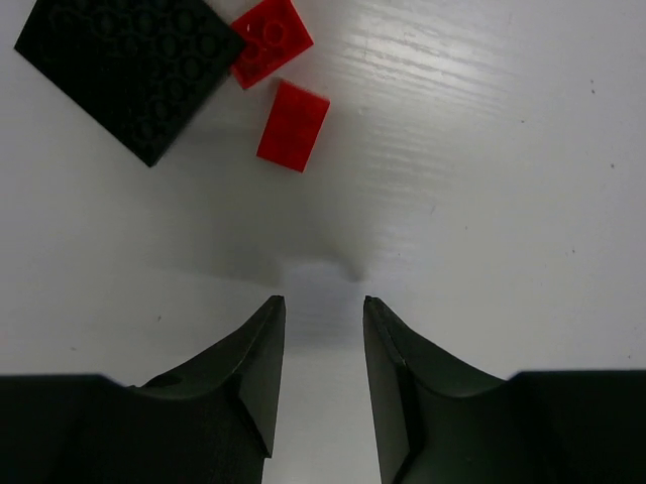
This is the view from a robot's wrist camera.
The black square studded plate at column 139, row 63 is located 9.7 cm from the end effector's fingertips.
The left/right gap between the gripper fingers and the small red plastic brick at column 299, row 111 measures 0.7 cm to the left.
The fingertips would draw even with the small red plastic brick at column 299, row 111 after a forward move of 3.2 cm.
